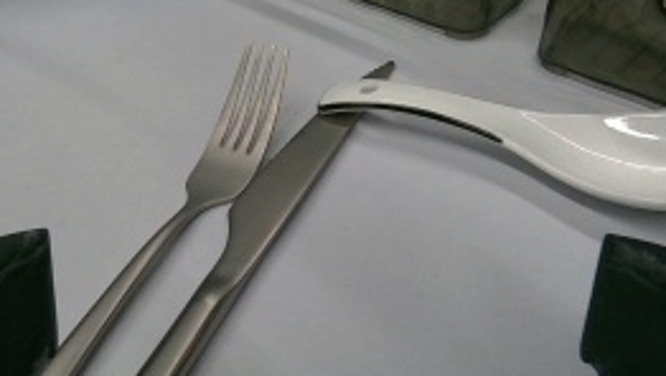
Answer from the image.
Q1. Identify the one closer to the camera: the spot at (230, 143) or the white ceramic spoon at (639, 151).
1. the white ceramic spoon at (639, 151)
2. the spot at (230, 143)
A1. 1

Q2. Distance, the white ceramic spoon at (639, 151) to the knife at (270, 199)?
1. 5.1 cm
2. 11.1 cm
3. 3.4 cm
4. 7.5 cm
A2. 2

Q3. How far off is the spot at (557, 44) from the spot at (550, 217)?
1. 7.4 cm
2. 14.4 cm
3. 28.2 cm
A3. 1

